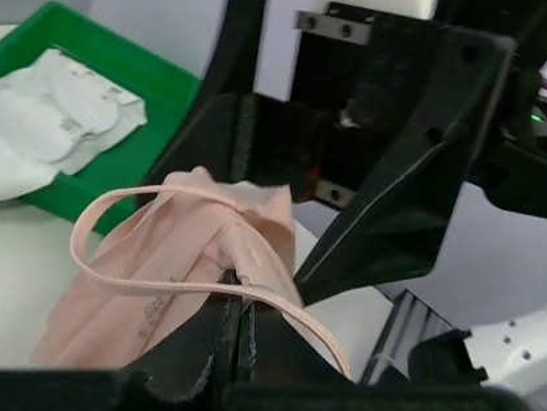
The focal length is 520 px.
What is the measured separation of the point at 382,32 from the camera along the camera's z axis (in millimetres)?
224

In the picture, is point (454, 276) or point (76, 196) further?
point (454, 276)

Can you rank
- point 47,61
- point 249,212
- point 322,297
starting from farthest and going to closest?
point 47,61
point 322,297
point 249,212

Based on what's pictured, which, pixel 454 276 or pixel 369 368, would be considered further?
pixel 454 276

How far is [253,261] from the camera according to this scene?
0.143 m

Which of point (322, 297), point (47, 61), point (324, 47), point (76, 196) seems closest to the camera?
point (322, 297)

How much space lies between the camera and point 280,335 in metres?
0.095

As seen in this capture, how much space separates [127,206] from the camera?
513mm

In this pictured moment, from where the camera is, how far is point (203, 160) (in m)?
0.251

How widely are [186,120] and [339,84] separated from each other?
7.7 centimetres

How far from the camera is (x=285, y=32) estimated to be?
2.478 ft

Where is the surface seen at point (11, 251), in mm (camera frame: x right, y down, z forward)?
(-249, 44, 481)

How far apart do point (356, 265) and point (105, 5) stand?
823 mm

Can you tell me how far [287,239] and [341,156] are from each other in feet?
0.344

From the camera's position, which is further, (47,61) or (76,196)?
(47,61)

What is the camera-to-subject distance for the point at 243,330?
0.098m

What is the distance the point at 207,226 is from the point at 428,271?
10.8cm

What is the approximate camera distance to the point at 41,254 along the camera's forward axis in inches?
19.59

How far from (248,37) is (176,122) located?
57.6cm

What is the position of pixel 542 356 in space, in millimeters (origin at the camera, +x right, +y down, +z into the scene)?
(232, 130, 439)

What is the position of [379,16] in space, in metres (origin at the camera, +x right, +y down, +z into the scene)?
(0.046, -0.081, 0.224)

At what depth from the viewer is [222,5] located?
78.3cm

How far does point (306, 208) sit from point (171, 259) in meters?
0.657
